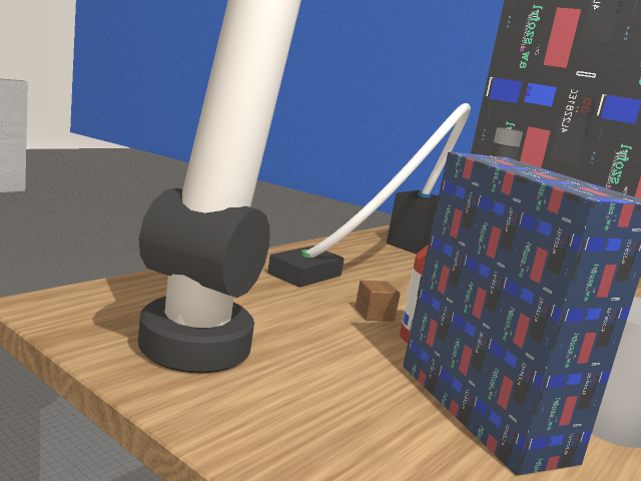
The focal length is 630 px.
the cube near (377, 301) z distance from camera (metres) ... 0.721
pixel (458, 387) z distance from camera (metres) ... 0.546
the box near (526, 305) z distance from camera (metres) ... 0.474
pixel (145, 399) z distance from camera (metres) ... 0.503
